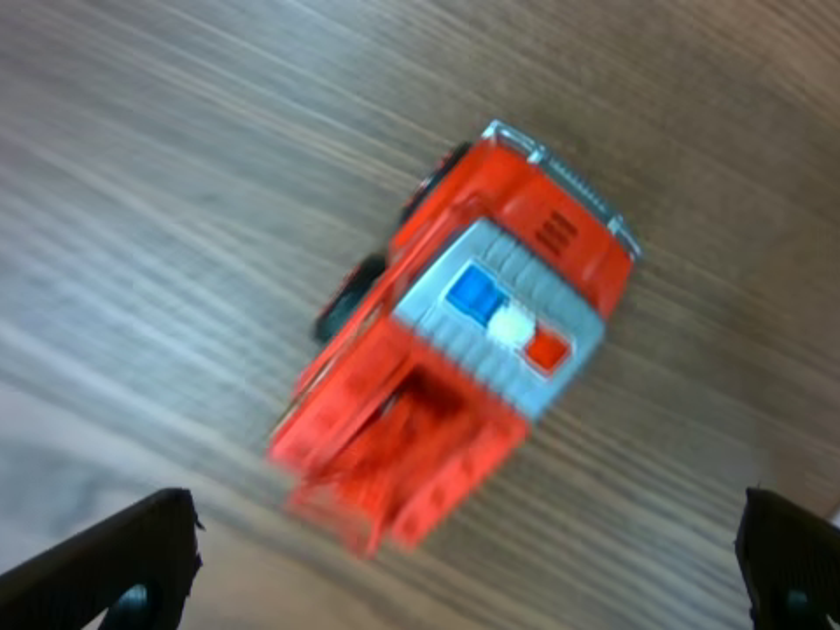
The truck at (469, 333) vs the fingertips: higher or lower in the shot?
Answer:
higher
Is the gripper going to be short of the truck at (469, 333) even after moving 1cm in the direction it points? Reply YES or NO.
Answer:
YES
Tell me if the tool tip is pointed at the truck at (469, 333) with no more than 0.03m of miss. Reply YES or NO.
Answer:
YES
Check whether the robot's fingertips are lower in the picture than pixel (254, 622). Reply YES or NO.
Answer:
NO
